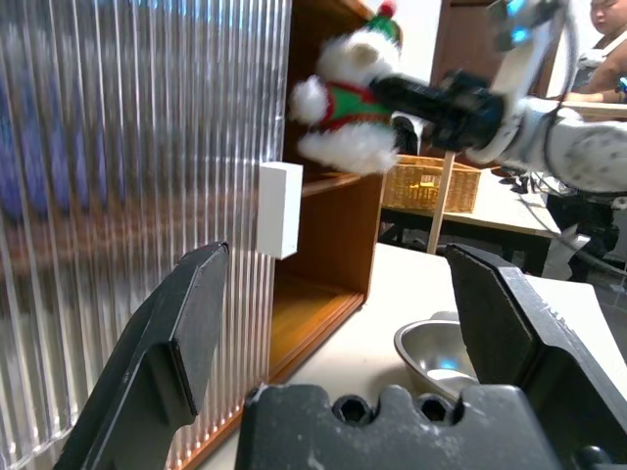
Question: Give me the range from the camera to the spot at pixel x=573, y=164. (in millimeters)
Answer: About 333 millimeters

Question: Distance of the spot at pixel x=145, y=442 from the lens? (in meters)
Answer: About 0.065 meters

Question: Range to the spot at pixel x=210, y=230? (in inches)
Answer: About 7.9 inches

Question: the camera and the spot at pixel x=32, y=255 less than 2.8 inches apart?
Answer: No

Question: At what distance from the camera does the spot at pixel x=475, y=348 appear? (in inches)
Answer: About 3.6 inches

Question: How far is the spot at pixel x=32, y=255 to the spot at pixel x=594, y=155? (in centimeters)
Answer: About 38.7 centimeters

